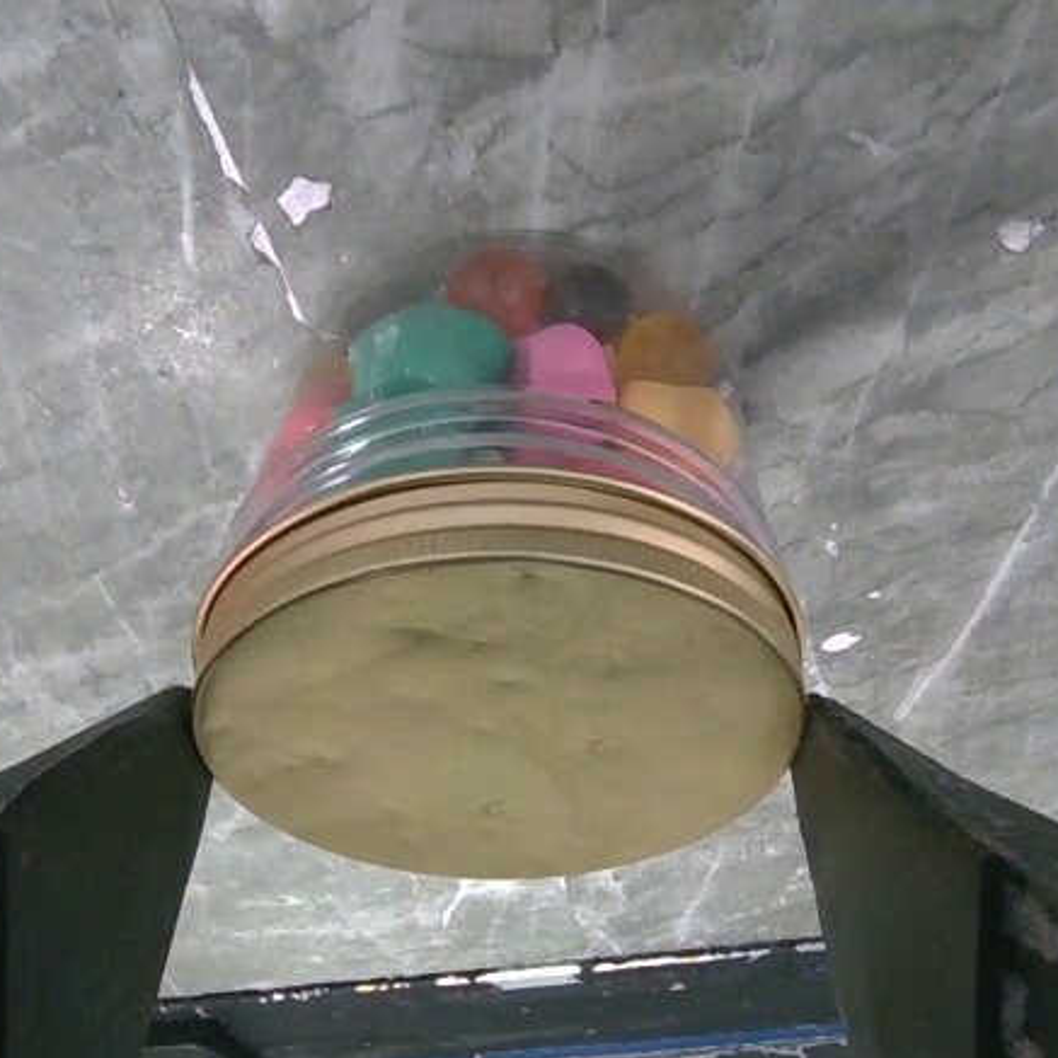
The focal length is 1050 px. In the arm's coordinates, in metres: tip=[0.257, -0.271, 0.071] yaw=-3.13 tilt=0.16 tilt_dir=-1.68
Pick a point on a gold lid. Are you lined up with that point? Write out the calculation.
Gold lid: pixel (497, 642)
Where the gripper would land: (499, 710)
Error right in the picture: about 0.000 m
Error up in the picture: about 0.024 m
Picture right, in the arm's axes = (cos(yaw), sin(yaw)) = (cos(-3.13), sin(-3.13)) = (-1.000, -0.012)
Picture up, in the arm's axes = (-sin(yaw), cos(yaw)) = (0.012, -1.000)
Move = error right * picture right + error up * picture up = 0.000 * (-1.000, -0.012) + 0.024 * (0.012, -1.000) = (0.000, -0.024) m
New position = tip + move = (0.257, -0.271) + (0.000, -0.024) = (0.257, -0.295) m
Distance to move = sqrt(0.000^2 + (-0.024)^2) = 0.024 m
Lined up (within 0.02 m)? 0.024 >= 0.02, so no
